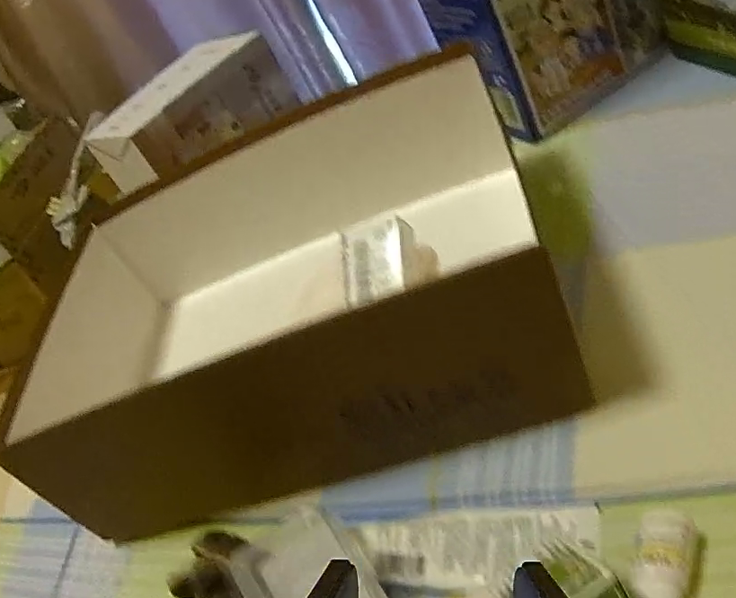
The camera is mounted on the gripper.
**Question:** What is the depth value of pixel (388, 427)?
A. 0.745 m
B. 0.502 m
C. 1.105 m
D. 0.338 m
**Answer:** D

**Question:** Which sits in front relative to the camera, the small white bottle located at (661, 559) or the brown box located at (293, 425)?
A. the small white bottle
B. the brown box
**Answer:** A

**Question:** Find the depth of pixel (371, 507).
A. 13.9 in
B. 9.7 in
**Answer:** A

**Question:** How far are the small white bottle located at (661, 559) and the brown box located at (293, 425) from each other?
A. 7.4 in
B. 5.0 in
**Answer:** A

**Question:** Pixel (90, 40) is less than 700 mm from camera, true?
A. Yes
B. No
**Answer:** B

